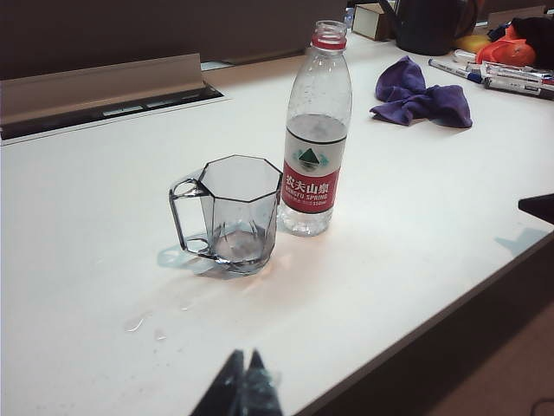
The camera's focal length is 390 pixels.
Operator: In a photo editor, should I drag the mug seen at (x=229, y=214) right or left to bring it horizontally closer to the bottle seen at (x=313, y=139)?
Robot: right
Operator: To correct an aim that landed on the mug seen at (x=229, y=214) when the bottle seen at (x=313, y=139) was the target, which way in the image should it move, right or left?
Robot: right
